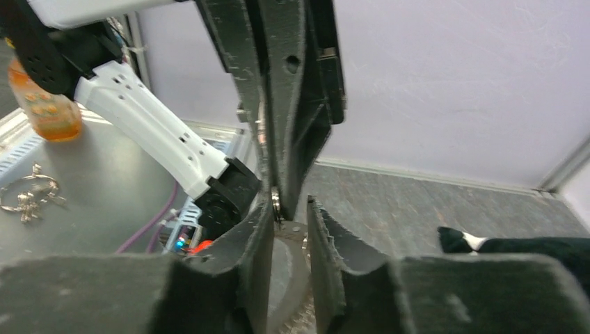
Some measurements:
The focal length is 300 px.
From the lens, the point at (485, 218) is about 62 cm away.
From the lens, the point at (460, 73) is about 61 cm away.
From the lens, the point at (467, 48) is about 57 cm away.
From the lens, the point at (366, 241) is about 9 cm away.
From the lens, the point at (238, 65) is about 16 cm away.
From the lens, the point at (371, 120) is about 69 cm away.
